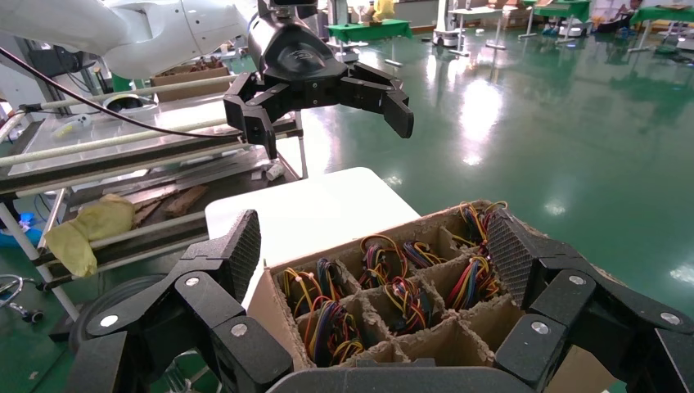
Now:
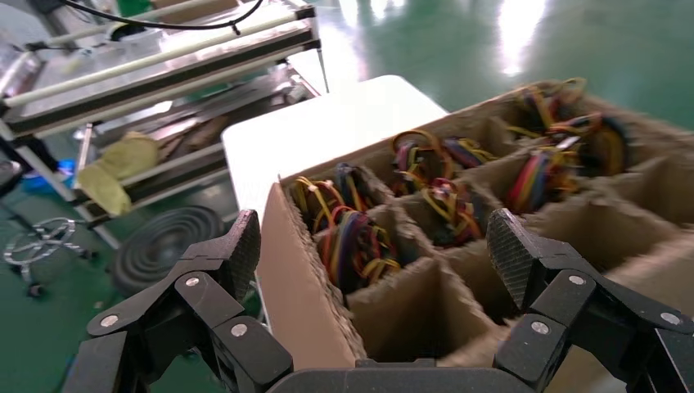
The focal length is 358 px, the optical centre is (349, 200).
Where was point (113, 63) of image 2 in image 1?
[106, 133]
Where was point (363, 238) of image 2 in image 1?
[336, 323]
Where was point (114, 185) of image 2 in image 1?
[83, 246]
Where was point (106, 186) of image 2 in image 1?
[75, 247]
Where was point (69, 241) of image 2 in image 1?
[13, 301]
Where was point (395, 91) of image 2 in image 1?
[366, 184]
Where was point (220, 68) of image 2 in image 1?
[209, 147]
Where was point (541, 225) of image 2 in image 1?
[472, 319]
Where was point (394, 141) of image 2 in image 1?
[363, 242]
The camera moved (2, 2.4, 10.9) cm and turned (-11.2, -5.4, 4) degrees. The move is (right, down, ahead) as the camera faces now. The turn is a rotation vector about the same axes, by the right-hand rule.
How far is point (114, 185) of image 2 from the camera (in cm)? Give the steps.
Same point in image 1: (83, 246)
Lens distortion: small
With the camera's turn undone = (83, 246) rotated by (11.2, 5.4, -4) degrees = (136, 191)
Parallax in x = 136 - 114 = 22 px
Pixels from centre = 136 - 349 = -213 px
Depth = (focal length * move right - pixels from centre * move ahead) / parallax = (358 * 2 - (-213) * 10.9) / 22 = (716 - (-2321.7)) / 22 = 3037.7 / 22 = 138.1 cm
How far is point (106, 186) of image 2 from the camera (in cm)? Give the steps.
Same point in image 1: (75, 247)
Lens distortion: small
With the camera's turn undone = (75, 247) rotated by (11.2, 5.4, -4) degrees = (129, 192)
Parallax in x = 129 - 106 = 23 px
Pixels from centre = 129 - 349 = -220 px
Depth = (focal length * move right - pixels from centre * move ahead) / parallax = (358 * 2 - (-220) * 10.9) / 23 = (716 - (-2398)) / 23 = 3114 / 23 = 135.4 cm
